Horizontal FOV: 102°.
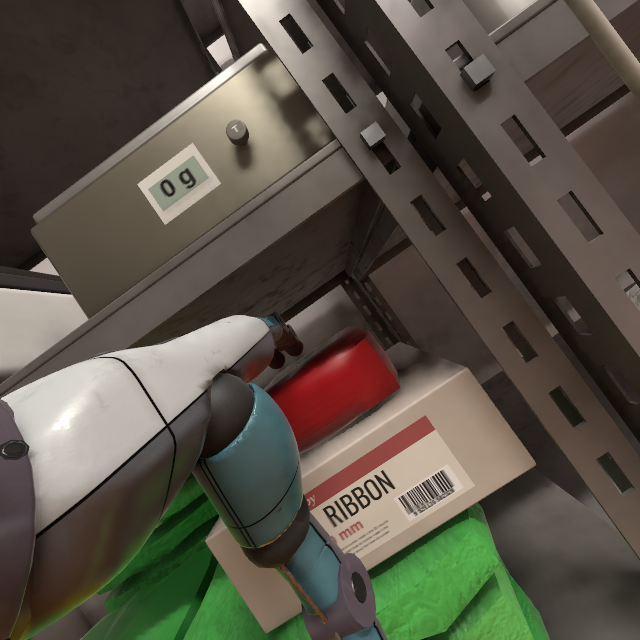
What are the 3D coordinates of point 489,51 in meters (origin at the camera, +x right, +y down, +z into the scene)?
(0.090, -0.143, 0.135)

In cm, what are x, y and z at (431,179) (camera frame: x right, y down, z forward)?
(7.2, -9.1, 16.5)

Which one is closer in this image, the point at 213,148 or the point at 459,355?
the point at 213,148

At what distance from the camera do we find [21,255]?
685 mm

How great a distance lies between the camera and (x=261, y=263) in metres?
0.27

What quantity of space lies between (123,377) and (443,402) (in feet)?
0.62

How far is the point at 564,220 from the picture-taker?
13.3 cm

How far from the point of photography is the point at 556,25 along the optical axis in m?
0.14

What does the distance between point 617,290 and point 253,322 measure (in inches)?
7.55

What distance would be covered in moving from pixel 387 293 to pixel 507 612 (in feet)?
2.21

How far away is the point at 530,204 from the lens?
0.13 metres

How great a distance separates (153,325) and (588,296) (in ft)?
0.86

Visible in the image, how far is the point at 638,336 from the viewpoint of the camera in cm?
13.1

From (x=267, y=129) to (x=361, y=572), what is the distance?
280 mm

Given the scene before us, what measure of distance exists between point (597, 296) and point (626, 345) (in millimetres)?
31

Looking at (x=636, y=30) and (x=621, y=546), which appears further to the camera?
(x=636, y=30)

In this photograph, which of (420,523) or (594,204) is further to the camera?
(420,523)

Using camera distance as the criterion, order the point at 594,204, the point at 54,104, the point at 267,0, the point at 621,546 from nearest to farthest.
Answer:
1. the point at 594,204
2. the point at 267,0
3. the point at 621,546
4. the point at 54,104

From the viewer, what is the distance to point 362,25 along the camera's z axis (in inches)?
6.15

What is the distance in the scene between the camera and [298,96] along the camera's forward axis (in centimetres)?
19.7

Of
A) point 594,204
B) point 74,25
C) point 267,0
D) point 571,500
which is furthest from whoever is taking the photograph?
point 74,25

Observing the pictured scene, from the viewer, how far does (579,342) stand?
0.524 feet

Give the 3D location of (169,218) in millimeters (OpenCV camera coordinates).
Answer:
(-119, -80, 201)
